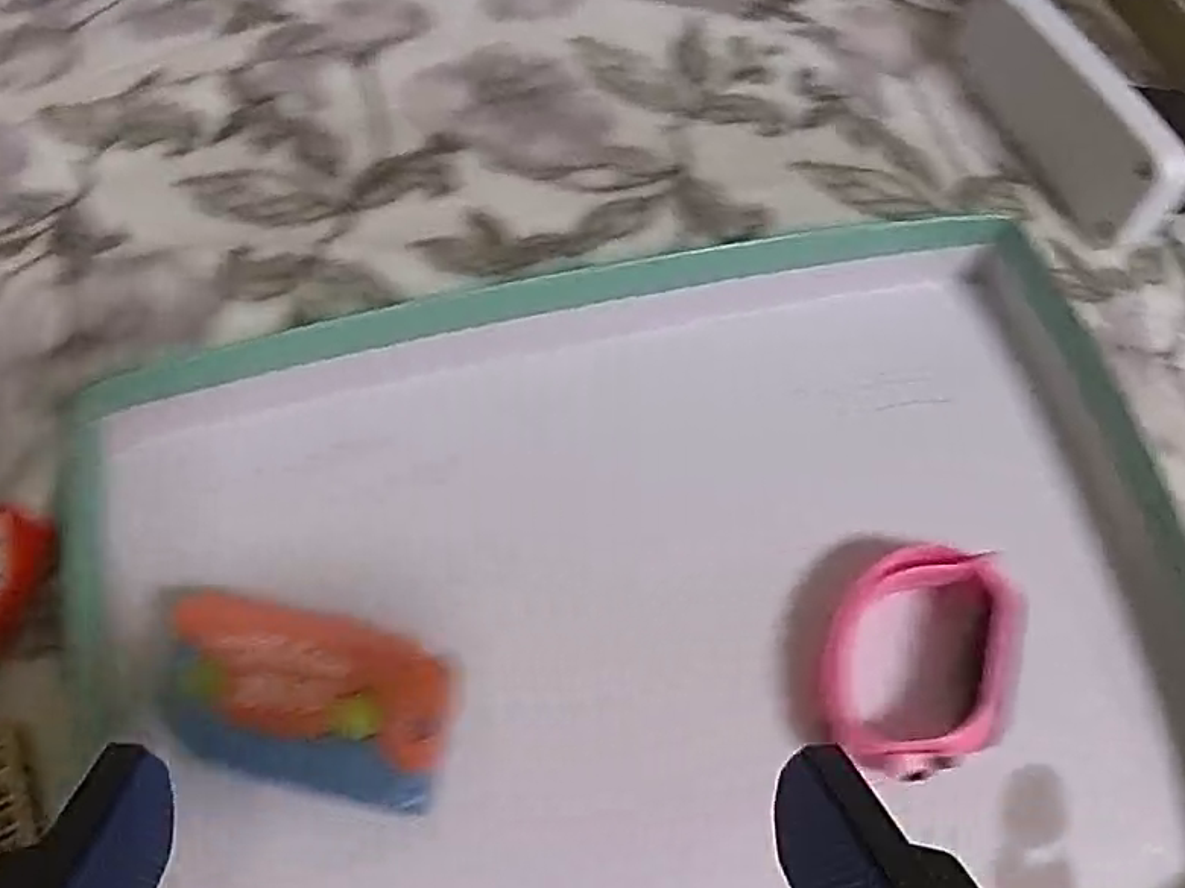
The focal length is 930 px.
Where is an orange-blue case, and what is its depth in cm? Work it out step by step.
Location: (307, 694)
Edge pixels: (277, 780), (322, 611)
Size in pixels = sqrt((322 - 277)^2 + (780 - 611)^2) = 175 px
True size ≈ 4.1 cm
Distance from the camera = focal length * true size / size in pixels = 930 * 4.1 / 175 = 21.8 cm
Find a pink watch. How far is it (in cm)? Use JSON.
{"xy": [924, 668], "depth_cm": 22.4}
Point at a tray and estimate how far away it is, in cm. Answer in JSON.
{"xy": [1140, 480], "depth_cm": 22.2}
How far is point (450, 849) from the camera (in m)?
0.212
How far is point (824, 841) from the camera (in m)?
0.094
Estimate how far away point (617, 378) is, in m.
0.262
